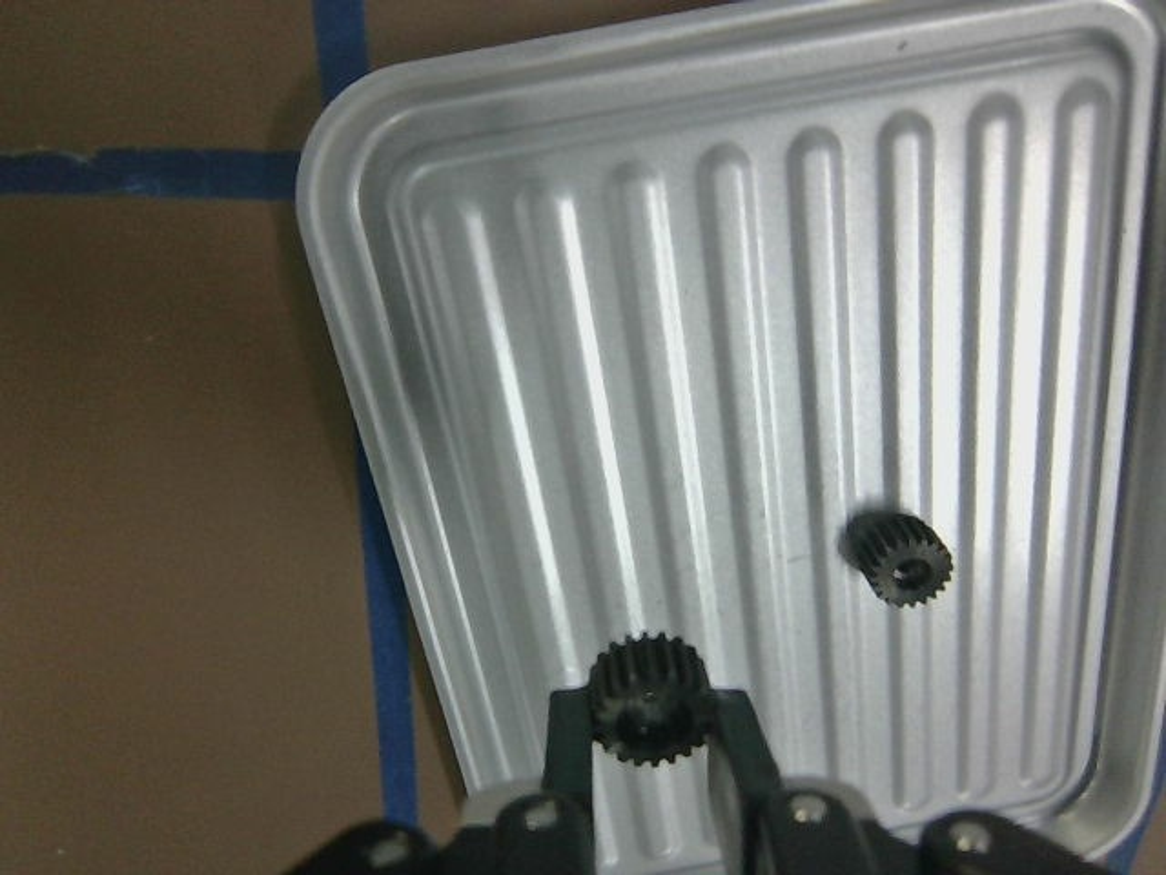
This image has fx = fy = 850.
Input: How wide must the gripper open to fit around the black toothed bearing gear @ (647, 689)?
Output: 2.1 cm
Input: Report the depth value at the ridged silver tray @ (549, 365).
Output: 19.8 cm
